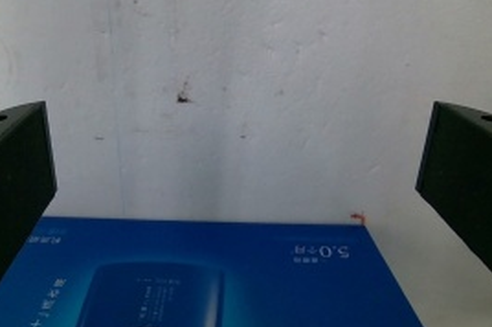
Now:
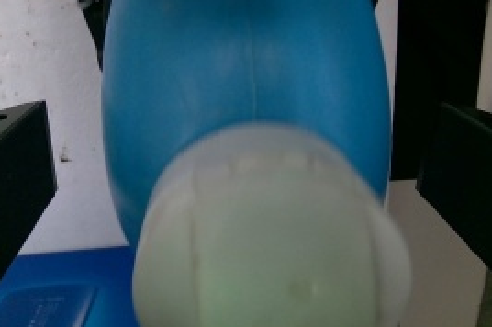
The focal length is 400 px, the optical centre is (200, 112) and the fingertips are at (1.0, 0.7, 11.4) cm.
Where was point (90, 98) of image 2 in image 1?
[233, 18]
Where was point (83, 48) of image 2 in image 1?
out of view
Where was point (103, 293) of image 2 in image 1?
[231, 280]
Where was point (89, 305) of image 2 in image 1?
[218, 293]
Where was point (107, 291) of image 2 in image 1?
[235, 278]
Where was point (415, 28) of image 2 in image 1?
out of view
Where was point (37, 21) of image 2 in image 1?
out of view
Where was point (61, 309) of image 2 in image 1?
[179, 295]
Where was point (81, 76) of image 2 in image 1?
out of view
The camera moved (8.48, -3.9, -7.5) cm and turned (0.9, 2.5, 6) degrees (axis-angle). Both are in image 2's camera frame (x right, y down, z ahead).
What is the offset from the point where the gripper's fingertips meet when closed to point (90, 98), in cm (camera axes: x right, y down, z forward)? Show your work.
In image 1: (233, 18)
Lens distortion: small
With the camera's turn undone = (233, 18) rotated by (-0.9, -2.5, -6) degrees = (206, 23)
Shift in x = 206 - 90 = 116 px
Pixels from centre = 206 - 200 = 6 px
Depth = (focal length * move right - pixels from centre * move ahead) / shift = (400 * 8.48 - 6 * (-7.5)) / 116 = (3392 - (-45)) / 116 = 3437 / 116 = 29.6 cm
Right of the camera = (x - centre x) * depth / focal length = (90 - 200) * 29.6 / 400 = -8.1 cm
Down from the camera = (y - centre y) * depth / focal length = (98 - 112) * 29.6 / 400 = -1.0 cm
From the fingertips = (right, down, depth) - fingertips = (-8.1, -1.0, 29.6) - (1.0, 0.7, 11.4) = (-9.1, -1.7, 18.2) cm
Is that point where the fingertips would close? no
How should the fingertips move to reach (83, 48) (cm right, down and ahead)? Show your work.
In image 1: out of view, so can't triangulate
Depth ≈ 28.6 cm
Right of the camera = (x - centre x) * depth / focal length = (83 - 200) * 28.6 / 400 = -8.4 cm
Down from the camera = (y - centre y) * depth / focal length = (48 - 112) * 28.6 / 400 = -4.6 cm
From the fingertips = (right, down, depth) - fingertips = (-8.4, -4.6, 28.6) - (1.0, 0.7, 11.4) = (-9.4, -5.3, 17.2) cm
Is that point where the fingertips would close? no
